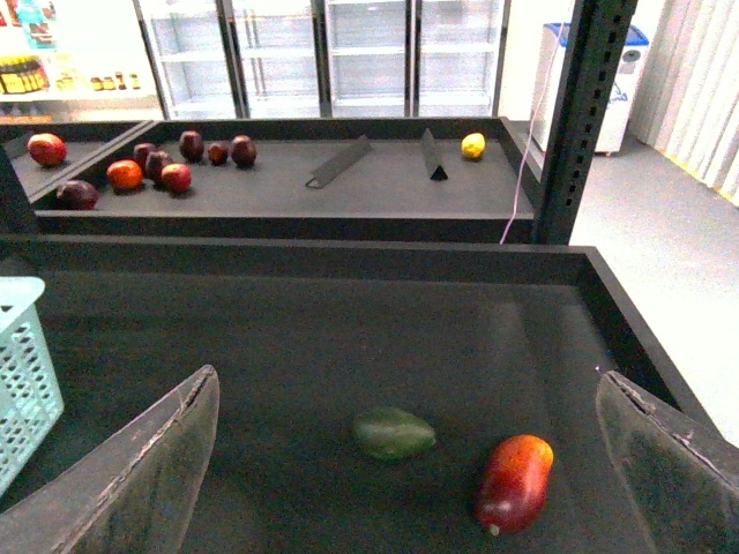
The darker red fruit at 514,481 lies at roughly 18.1 inches from the camera.
The z-distance from the camera to the green fruit at 394,434 is 20.3 inches.
The distance separating the green fruit at 394,434 and the darker red fruit at 514,481 is roughly 5.3 inches.
